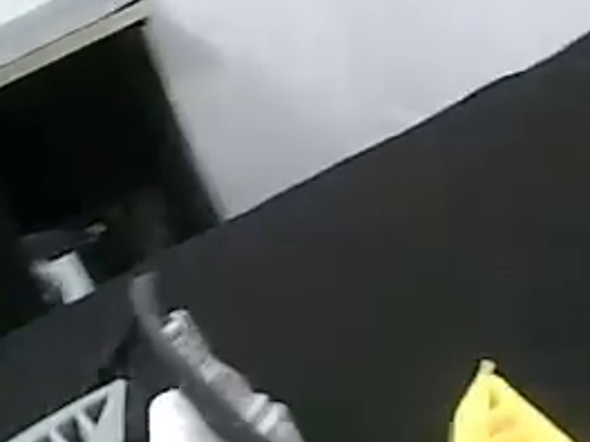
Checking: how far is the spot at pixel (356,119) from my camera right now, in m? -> The spot at pixel (356,119) sits 1.58 meters from the camera.
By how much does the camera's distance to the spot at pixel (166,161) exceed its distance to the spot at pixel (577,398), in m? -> The additional distance from the camera to the spot at pixel (166,161), beyond the spot at pixel (577,398), is 1.31 meters.
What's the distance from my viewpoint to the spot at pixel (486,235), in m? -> In camera coordinates, the spot at pixel (486,235) has a depth of 0.36 meters.
